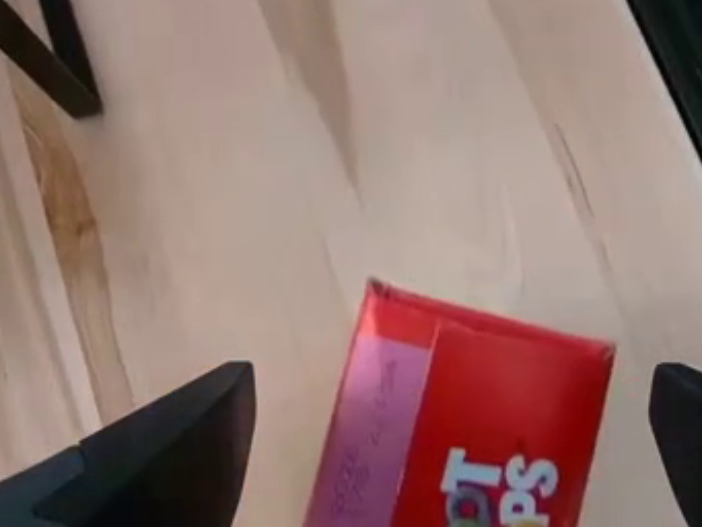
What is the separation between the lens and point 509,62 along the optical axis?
0.247 m

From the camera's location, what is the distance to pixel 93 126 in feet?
0.805

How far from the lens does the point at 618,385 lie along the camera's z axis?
21.8 cm

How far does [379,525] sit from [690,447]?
4.6cm

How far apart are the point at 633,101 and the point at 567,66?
0.091 feet

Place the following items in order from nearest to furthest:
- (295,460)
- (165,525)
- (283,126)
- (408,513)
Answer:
(165,525) → (408,513) → (295,460) → (283,126)

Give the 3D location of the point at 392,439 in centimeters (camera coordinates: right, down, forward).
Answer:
(0.6, 2.7, 10.0)

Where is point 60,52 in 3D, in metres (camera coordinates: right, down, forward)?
(-0.104, -0.076, 0.251)

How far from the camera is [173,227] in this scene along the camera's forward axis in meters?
0.236

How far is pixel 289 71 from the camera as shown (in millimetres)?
249

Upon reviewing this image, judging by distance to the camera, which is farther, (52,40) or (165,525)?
(52,40)

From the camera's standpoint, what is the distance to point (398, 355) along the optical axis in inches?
4.04

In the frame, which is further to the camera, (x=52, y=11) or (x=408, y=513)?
(x=52, y=11)

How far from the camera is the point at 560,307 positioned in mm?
225

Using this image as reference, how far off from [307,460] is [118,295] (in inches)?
3.32

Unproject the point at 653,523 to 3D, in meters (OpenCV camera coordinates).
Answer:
(0.099, 0.085, 0.207)

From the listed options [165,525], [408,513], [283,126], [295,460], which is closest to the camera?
[165,525]

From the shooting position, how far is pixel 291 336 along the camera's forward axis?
0.740ft

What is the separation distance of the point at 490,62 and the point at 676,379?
0.582ft

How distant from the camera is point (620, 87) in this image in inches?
9.61

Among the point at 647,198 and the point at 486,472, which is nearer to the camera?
the point at 486,472

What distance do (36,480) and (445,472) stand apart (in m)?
0.056
